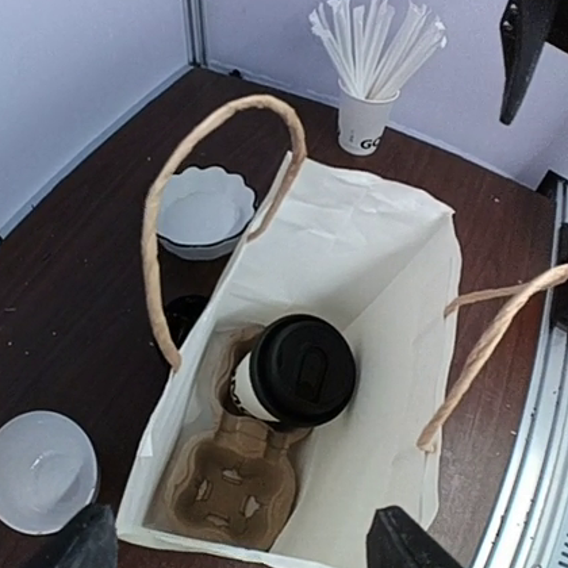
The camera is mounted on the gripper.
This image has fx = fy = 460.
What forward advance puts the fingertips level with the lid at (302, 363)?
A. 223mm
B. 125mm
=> A
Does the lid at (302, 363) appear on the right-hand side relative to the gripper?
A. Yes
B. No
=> A
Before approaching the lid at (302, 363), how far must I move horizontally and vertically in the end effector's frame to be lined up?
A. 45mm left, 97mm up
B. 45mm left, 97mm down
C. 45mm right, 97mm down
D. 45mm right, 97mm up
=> C
